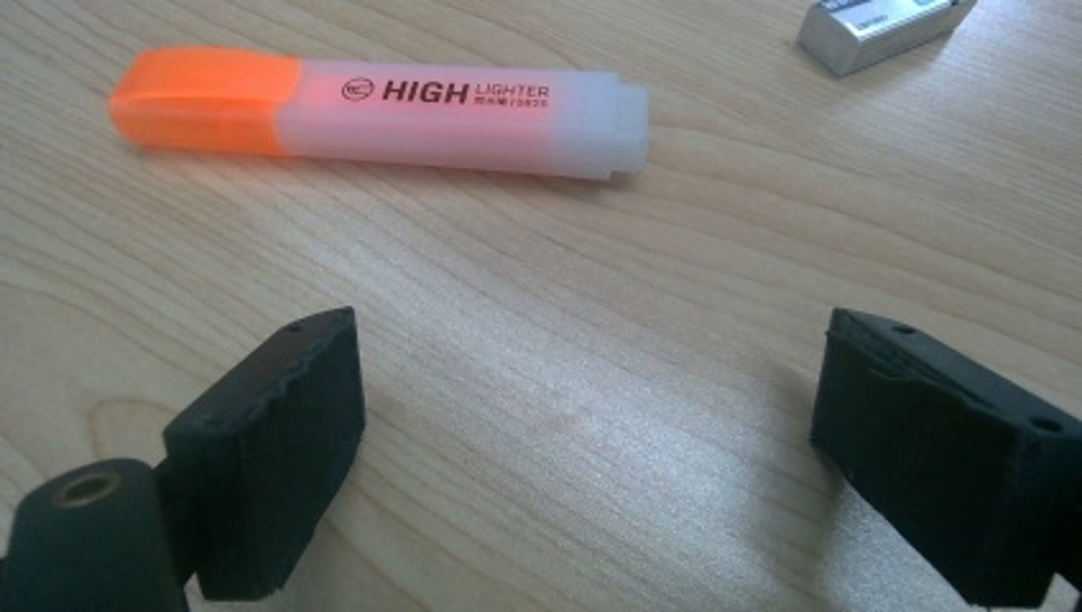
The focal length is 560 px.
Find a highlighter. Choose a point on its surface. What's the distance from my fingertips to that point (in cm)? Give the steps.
Where the fingertips would meet: pixel (583, 337), depth: about 11.2 cm
Highlighter: pixel (205, 98), depth: about 12.1 cm
Ahead = object depth - fingertip depth = 12.1 - 11.2 = 0.9 cm
Right of the fingertips: about -8.3 cm
Down from the fingertips: about -5.2 cm
Total distance = sqrt(ahead^2 + right^2 + down^2) = sqrt(0.9^2 + (-8.3)^2 + (-5.2)^2) = 9.8 cm
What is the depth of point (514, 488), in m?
0.095
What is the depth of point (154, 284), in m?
0.115
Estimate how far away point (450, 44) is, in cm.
15.1
